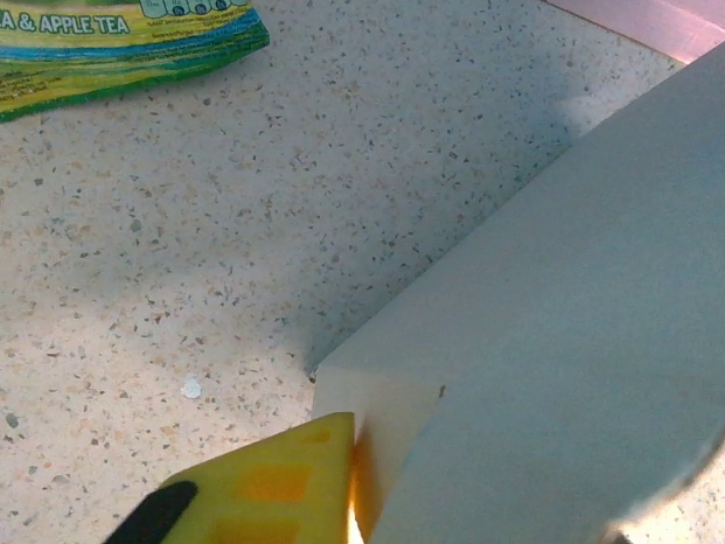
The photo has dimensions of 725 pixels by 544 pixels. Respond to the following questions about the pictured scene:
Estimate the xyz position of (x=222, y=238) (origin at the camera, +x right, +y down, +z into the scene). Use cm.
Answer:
(-6.1, -1.4, 19.7)

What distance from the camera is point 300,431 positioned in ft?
0.264

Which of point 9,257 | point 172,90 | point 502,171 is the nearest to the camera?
point 9,257

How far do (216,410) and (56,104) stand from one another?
0.455 ft

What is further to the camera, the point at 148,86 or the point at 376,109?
the point at 376,109

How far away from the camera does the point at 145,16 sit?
0.169 m

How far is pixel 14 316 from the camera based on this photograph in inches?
6.76

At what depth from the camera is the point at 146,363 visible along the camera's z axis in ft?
0.604

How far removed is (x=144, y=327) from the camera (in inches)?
7.28

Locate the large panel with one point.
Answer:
[576,319]

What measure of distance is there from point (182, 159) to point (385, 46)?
0.116 meters

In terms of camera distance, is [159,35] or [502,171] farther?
[502,171]

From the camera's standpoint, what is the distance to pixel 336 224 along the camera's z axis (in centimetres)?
21.3

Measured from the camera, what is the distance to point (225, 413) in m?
0.191

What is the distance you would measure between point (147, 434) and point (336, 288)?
99 millimetres

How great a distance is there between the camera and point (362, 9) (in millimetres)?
226

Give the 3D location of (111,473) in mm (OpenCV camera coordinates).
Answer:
(-98, 79, 177)

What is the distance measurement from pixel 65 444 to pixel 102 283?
0.063 metres
